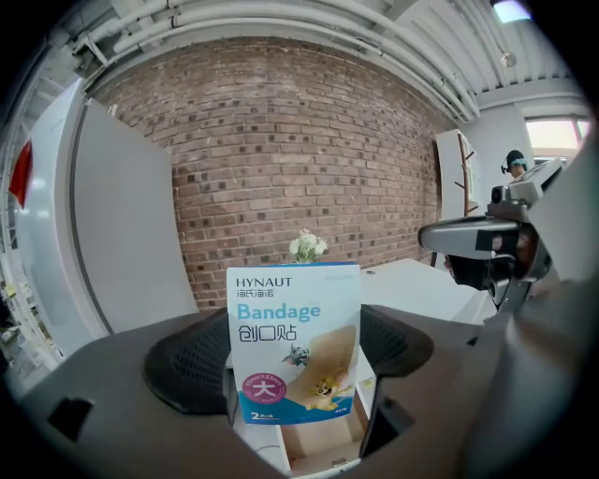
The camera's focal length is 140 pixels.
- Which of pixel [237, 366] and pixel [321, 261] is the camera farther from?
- Pixel [321, 261].
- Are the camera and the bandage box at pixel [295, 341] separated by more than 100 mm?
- No.
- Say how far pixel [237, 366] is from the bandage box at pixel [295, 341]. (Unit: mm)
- Approximately 39 mm.
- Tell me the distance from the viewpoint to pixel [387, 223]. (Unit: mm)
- Approximately 935 mm.
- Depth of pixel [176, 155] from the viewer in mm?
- Approximately 542 mm.
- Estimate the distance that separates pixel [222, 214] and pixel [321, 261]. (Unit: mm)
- Approximately 624 mm.
